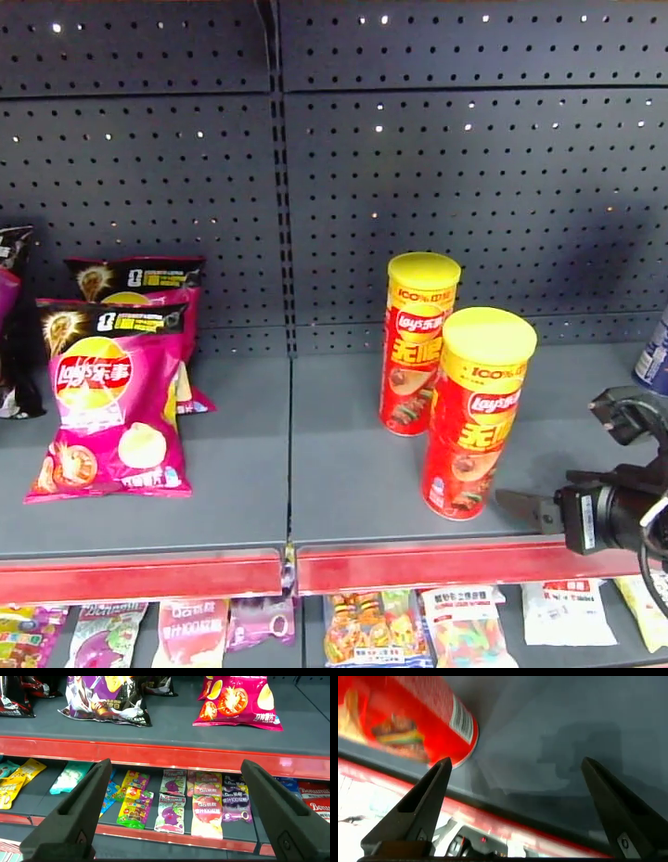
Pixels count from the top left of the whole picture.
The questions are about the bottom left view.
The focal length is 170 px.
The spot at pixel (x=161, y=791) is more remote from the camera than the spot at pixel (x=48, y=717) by 32.3 centimetres.
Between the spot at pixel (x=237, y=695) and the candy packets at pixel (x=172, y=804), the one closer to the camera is the spot at pixel (x=237, y=695).
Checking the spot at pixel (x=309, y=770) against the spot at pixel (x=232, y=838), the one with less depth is the spot at pixel (x=309, y=770).
